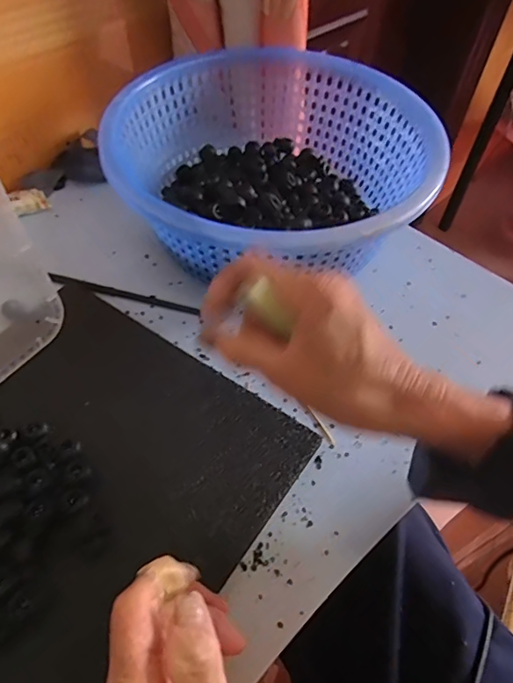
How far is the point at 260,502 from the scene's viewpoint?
318 mm

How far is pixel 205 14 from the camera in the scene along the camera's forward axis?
496 mm

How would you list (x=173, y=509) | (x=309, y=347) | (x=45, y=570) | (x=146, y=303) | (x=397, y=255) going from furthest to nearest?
(x=397, y=255), (x=146, y=303), (x=173, y=509), (x=45, y=570), (x=309, y=347)

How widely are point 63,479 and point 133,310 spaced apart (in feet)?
0.524

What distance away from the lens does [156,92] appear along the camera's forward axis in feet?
1.526

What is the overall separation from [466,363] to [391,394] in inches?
7.83

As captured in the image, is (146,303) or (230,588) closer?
(230,588)

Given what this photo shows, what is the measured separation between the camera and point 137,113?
452mm

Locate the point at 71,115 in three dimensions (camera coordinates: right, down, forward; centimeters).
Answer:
(-19.4, -23.7, 53.2)

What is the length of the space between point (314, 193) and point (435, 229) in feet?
4.597

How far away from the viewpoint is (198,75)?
19.41 inches

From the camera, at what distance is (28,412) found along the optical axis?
341 millimetres

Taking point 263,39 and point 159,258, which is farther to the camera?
point 263,39

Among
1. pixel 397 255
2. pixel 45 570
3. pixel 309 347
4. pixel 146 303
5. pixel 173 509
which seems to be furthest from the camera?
pixel 397 255

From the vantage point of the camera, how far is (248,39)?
0.525 m

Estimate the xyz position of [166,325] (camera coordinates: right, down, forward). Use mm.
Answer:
(-74, -13, 419)

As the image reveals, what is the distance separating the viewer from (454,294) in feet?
1.483

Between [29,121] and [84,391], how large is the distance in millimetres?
309

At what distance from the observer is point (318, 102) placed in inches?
20.47

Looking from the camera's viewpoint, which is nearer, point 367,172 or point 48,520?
point 48,520

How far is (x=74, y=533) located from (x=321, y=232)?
9.41 inches

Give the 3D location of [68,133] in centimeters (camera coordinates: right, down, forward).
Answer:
(-19.9, -22.0, 53.6)

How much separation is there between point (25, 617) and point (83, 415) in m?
0.123
